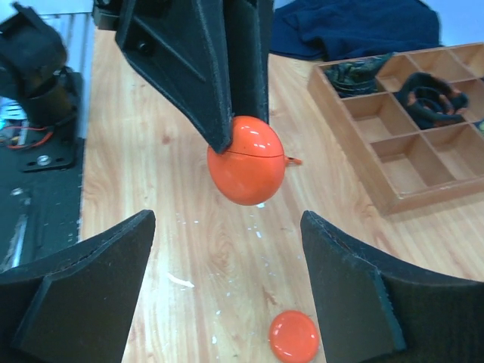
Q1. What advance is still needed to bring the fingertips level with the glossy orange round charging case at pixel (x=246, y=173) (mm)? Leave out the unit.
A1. 19

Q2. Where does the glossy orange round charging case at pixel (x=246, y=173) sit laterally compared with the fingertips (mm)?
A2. 10 to the right

